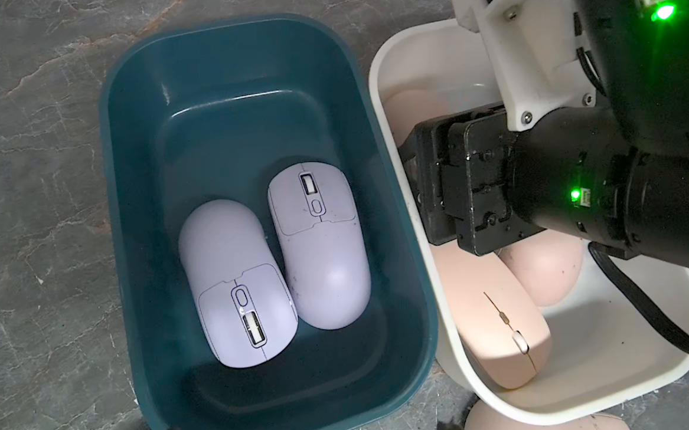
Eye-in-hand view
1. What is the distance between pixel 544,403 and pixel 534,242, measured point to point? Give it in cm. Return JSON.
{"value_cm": 9.7}
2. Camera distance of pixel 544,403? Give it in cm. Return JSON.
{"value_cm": 24.0}
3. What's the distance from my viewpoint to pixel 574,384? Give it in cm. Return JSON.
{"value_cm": 26.0}
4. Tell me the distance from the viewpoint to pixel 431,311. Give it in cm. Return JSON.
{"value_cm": 22.3}
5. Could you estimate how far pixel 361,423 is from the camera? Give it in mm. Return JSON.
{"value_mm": 200}
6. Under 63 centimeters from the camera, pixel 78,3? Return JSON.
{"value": true}
